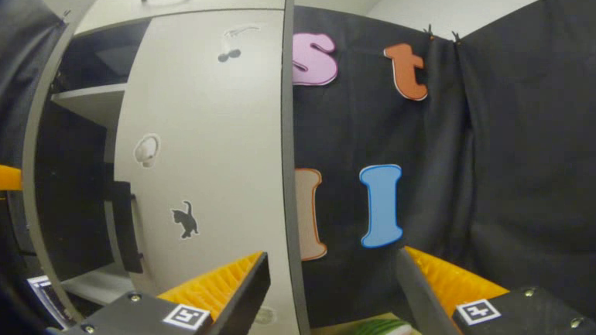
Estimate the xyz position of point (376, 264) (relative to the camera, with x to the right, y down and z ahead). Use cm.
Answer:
(26.6, 39.9, 78.6)

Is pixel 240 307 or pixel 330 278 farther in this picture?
pixel 330 278

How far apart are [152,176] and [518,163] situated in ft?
3.129

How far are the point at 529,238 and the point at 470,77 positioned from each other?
73.5 cm

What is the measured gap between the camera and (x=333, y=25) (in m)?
0.776

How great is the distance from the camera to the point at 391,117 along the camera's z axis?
2.543 ft

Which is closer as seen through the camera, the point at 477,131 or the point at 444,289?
the point at 444,289

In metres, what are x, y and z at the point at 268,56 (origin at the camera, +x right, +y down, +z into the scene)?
(-0.051, -0.192, 0.346)

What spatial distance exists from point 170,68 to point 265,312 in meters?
0.442

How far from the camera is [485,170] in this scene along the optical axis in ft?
2.326

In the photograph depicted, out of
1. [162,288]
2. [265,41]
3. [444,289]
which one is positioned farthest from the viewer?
[265,41]

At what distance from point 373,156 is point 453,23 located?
37.20 inches

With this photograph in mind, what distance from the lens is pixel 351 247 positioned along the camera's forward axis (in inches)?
30.78

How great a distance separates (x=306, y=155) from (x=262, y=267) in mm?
638

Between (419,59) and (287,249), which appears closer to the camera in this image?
(287,249)

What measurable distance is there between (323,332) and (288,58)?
0.945 metres

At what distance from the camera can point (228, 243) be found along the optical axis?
0.317 metres

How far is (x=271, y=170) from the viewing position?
1.087ft

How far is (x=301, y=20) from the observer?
0.765 meters

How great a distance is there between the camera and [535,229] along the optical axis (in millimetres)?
483

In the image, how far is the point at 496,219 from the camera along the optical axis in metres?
0.644

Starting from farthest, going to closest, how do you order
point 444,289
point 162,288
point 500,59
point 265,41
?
point 500,59 > point 265,41 > point 162,288 > point 444,289

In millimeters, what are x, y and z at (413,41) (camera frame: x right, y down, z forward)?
(459, -583, 805)
